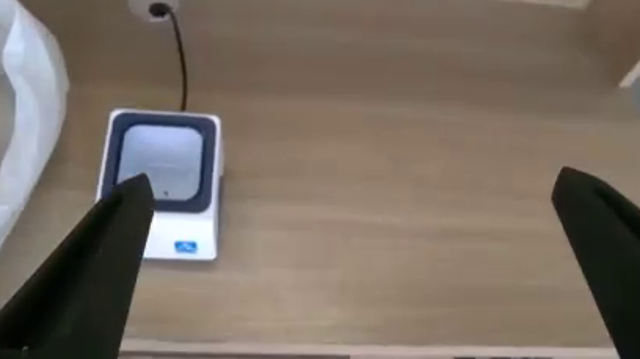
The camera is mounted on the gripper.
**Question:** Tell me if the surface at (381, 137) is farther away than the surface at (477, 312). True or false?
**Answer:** true

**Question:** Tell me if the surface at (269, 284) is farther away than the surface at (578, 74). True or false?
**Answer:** false

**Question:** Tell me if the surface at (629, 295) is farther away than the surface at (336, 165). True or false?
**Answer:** false

